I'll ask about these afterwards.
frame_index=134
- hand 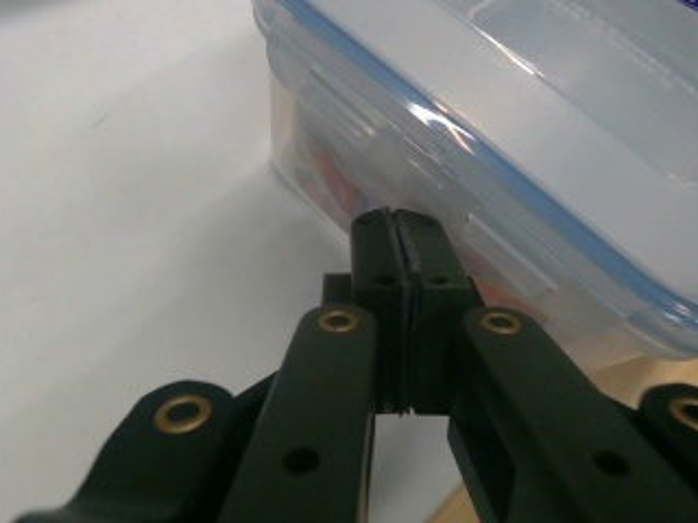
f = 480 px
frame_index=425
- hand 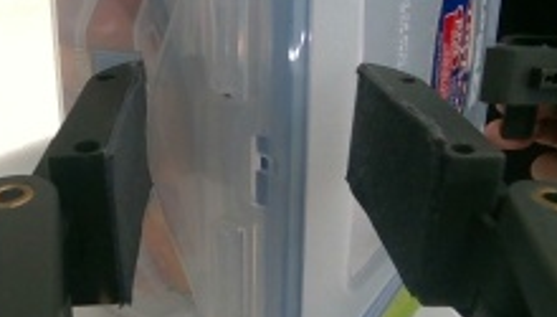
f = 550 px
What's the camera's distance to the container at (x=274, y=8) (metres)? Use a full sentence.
The container at (x=274, y=8) appears at a camera distance of 0.103 m.
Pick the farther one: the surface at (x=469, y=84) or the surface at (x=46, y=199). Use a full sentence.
Comparing the surface at (x=469, y=84) with the surface at (x=46, y=199), the object at greater depth is the surface at (x=469, y=84).
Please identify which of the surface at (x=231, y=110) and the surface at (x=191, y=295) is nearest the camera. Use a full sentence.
Between the surface at (x=231, y=110) and the surface at (x=191, y=295), the one that comes first in depth is the surface at (x=231, y=110).
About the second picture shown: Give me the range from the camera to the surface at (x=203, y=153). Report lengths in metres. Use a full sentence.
Looking through the camera, the surface at (x=203, y=153) is about 0.131 m away.
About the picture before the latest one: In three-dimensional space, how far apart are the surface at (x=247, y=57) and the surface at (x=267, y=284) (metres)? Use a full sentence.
The vector from the surface at (x=247, y=57) to the surface at (x=267, y=284) has a length of 0.092 m.
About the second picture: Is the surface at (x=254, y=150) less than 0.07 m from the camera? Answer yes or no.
no
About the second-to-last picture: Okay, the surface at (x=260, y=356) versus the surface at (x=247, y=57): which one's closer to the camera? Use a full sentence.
Weighing the surface at (x=260, y=356) against the surface at (x=247, y=57) for camera distance, the nearer is the surface at (x=260, y=356).
